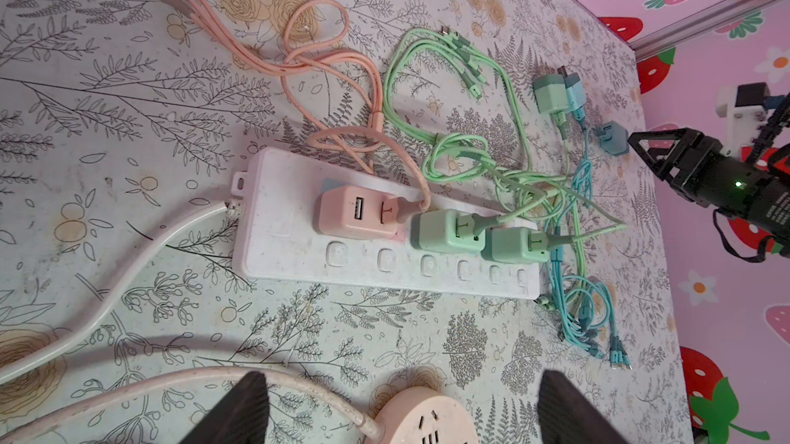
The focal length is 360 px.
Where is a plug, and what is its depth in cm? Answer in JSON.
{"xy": [447, 232], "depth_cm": 26.1}
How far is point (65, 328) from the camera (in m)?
0.188
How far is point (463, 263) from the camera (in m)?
0.323
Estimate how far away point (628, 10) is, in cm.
71.7
